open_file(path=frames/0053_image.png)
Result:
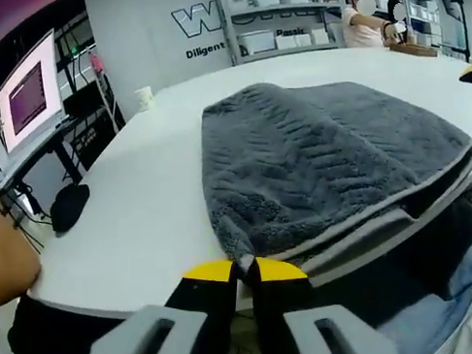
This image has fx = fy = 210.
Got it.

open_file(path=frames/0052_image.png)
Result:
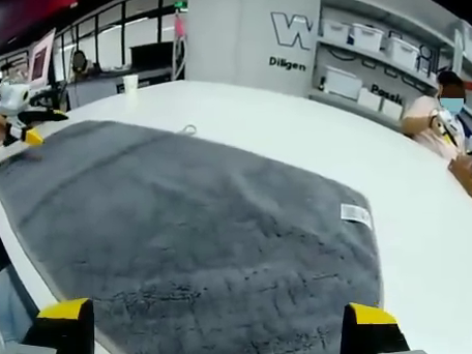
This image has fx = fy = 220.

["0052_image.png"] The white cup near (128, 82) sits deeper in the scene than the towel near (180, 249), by 66.2 centimeters.
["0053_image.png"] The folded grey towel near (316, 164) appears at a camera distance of 16.6 centimeters.
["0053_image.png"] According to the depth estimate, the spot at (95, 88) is 209.0 centimeters from the camera.
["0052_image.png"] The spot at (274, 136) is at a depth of 47.3 centimeters.
